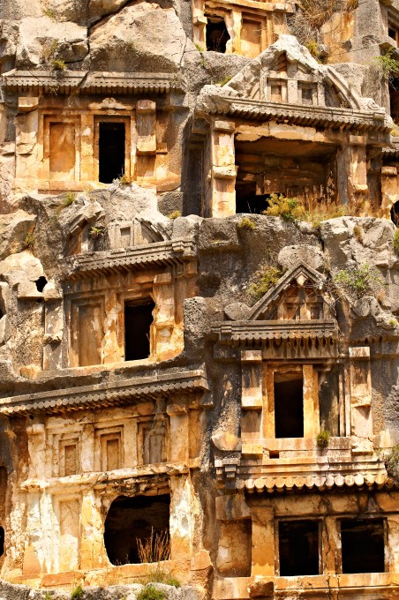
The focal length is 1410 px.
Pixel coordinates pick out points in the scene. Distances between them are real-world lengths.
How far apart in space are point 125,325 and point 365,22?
10257 mm

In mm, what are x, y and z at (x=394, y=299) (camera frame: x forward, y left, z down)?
(27782, -3845, -9)

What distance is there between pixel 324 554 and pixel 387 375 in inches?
143

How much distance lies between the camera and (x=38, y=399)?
2818 centimetres

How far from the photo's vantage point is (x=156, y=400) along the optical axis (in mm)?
27589

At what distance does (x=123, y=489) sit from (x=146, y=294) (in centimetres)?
418

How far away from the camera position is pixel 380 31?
1360 inches

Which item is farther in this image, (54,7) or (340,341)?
(54,7)

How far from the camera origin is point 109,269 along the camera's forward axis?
29.0 metres

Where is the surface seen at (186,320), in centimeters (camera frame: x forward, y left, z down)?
(2760, 25, 41)

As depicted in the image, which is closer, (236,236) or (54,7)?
(236,236)

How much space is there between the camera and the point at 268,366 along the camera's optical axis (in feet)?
89.4

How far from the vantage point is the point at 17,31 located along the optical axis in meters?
32.9

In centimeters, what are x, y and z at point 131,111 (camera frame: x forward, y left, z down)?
(3283, 159, -438)

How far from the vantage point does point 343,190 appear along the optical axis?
103ft

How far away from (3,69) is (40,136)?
79.6 inches

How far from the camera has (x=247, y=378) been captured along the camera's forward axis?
1060 inches

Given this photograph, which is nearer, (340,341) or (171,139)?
(340,341)

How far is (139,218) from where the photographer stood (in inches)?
1172

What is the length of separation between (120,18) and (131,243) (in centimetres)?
650

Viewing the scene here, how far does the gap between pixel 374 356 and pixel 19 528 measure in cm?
775
